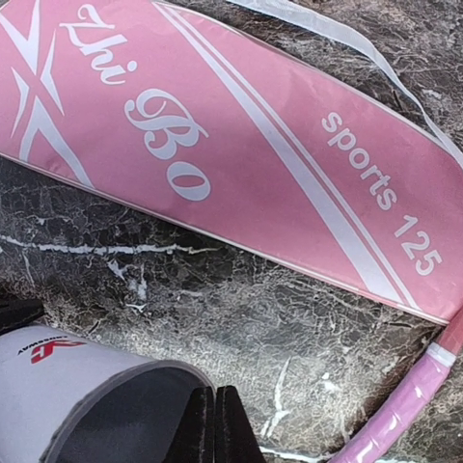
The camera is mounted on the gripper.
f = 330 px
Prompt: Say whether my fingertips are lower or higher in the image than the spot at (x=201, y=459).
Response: higher

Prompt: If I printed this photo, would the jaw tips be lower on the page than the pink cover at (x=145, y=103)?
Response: yes

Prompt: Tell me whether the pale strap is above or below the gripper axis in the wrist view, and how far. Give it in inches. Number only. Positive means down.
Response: -5.8

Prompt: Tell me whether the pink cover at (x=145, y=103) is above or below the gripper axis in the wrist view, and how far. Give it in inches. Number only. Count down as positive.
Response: -2.9

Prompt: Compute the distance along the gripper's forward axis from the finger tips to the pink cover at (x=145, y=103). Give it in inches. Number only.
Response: 8.2

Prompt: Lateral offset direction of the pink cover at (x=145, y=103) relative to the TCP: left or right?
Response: left

